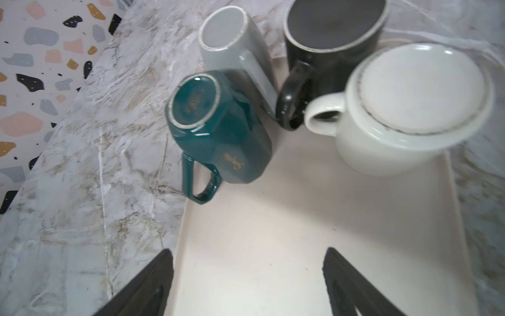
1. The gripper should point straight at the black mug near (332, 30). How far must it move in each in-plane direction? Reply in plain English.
The offset is 2.5 in to the right and 4.3 in up.
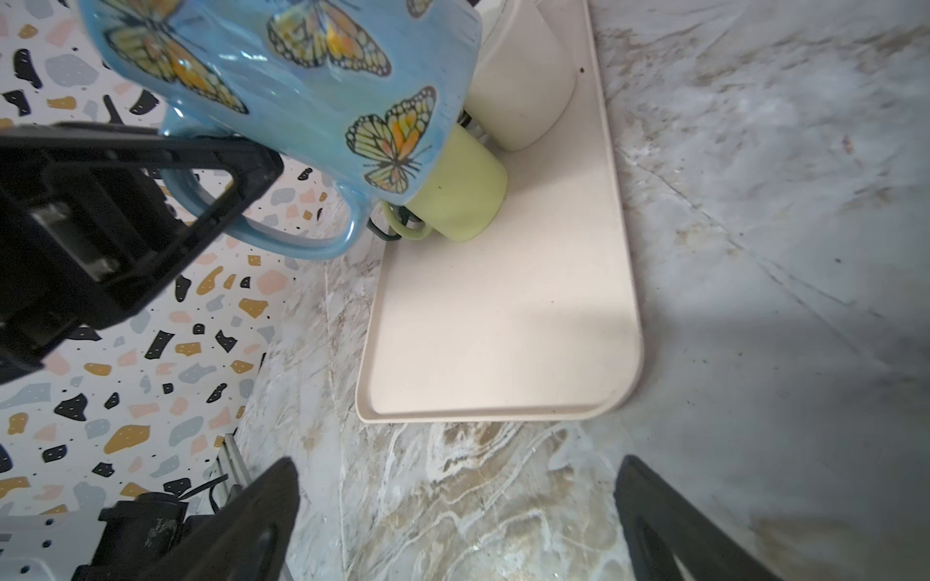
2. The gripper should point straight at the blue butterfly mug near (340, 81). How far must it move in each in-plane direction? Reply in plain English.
The offset is 1.6 in to the left and 3.8 in up.
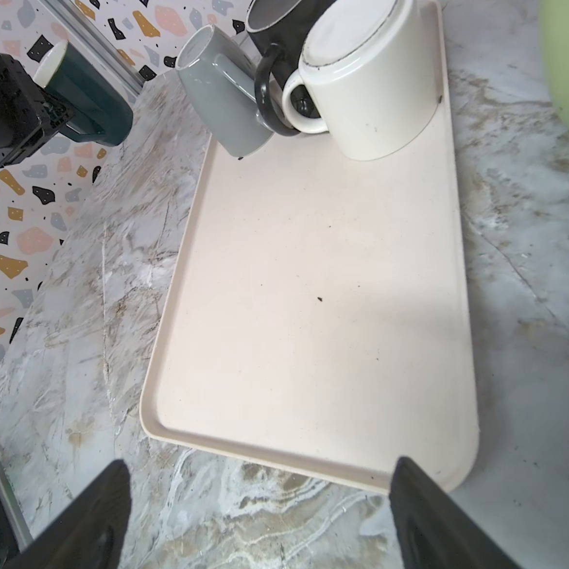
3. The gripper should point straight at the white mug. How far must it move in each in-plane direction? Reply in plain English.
The offset is 2.7 in to the right and 4.4 in up.
